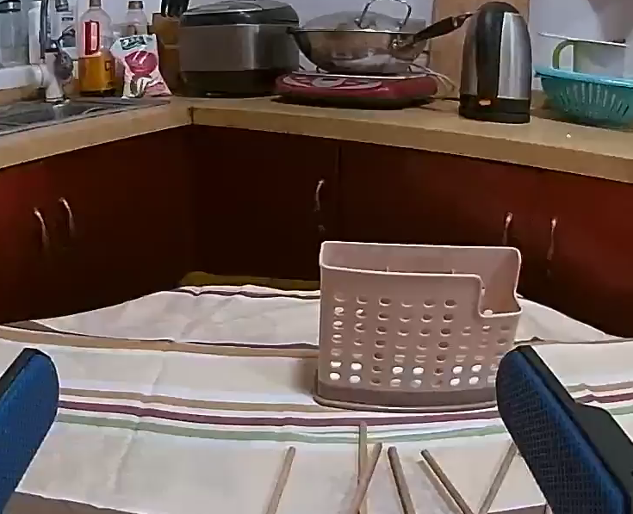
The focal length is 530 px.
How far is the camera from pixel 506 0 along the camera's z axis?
119.0 centimetres

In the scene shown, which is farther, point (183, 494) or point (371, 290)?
point (371, 290)

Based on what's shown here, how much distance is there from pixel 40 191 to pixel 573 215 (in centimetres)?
89.0

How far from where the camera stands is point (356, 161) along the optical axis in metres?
0.95

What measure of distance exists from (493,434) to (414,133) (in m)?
0.56

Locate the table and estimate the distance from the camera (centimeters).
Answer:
(141, 511), 36.3 centimeters

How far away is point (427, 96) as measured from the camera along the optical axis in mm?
1172

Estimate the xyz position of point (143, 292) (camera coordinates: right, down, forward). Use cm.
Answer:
(-36.9, 8.0, 109.8)

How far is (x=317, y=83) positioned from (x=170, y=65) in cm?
48.4

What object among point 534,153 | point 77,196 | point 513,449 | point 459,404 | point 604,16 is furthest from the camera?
point 604,16

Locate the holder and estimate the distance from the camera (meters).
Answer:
[417, 330], 0.459 meters

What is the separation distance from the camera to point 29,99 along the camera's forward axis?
125.8cm

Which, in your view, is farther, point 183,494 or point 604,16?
point 604,16

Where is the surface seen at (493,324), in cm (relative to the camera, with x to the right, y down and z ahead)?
(16.0, 6.2, 45.8)

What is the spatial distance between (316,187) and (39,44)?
91.5cm

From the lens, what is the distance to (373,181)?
0.95m

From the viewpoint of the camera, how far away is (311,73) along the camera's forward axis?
3.696 ft

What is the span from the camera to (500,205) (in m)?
0.85

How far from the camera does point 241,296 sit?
2.391 feet
